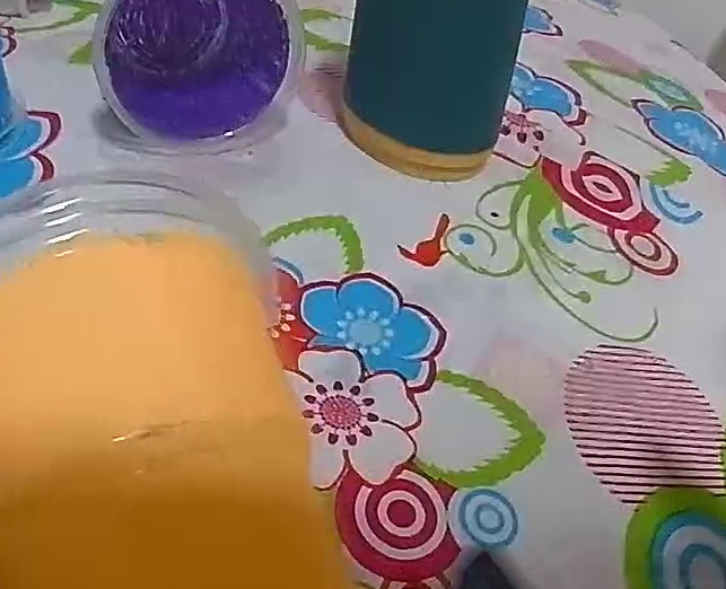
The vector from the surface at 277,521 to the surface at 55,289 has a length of 4.9 centimeters.
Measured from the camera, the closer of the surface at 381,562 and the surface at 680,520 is the surface at 381,562.
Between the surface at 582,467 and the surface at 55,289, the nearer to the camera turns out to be the surface at 55,289.
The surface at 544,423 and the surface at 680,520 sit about 4.7 centimeters from each other.
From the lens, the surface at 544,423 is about 18.2 centimeters away.
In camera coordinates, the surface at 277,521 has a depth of 9.8 centimeters.
